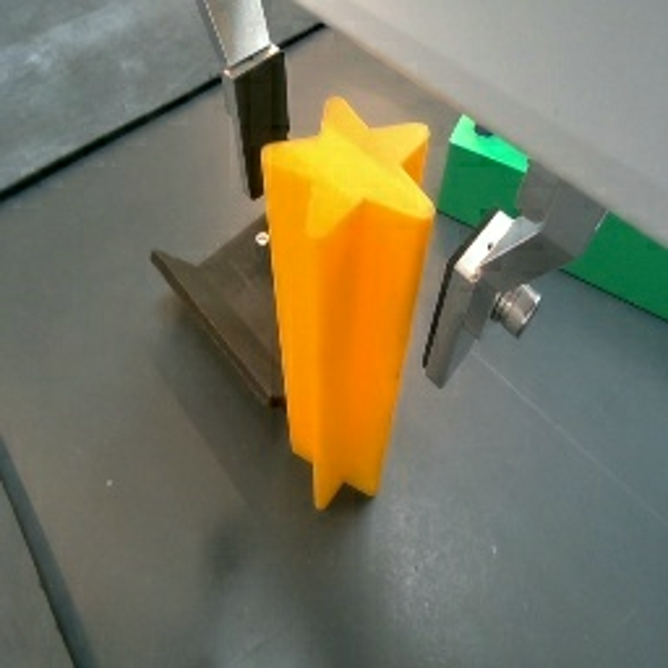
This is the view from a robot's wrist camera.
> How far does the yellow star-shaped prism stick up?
It's 14.9 centimeters tall.
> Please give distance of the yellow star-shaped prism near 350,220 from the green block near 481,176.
Roughly 22.8 centimeters in a straight line.
